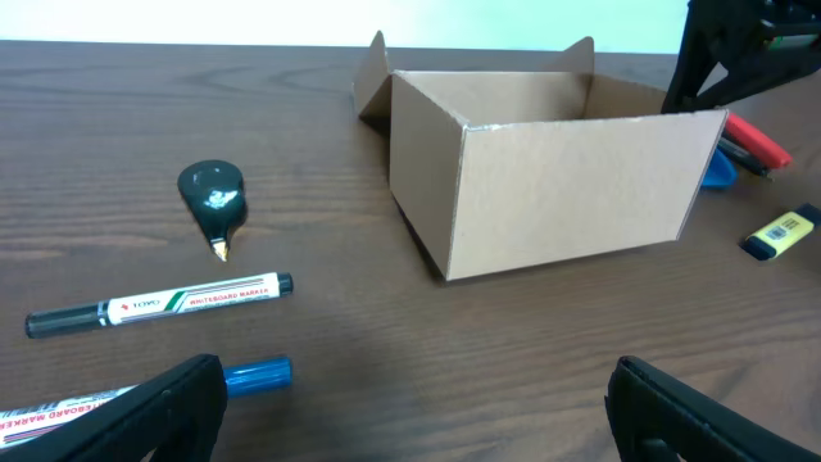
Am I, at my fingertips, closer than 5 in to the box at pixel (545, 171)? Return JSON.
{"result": false}
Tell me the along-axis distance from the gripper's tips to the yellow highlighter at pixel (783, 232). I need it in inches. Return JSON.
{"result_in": 10.4}
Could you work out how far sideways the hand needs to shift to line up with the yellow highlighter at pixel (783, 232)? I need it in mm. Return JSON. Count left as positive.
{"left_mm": -334}
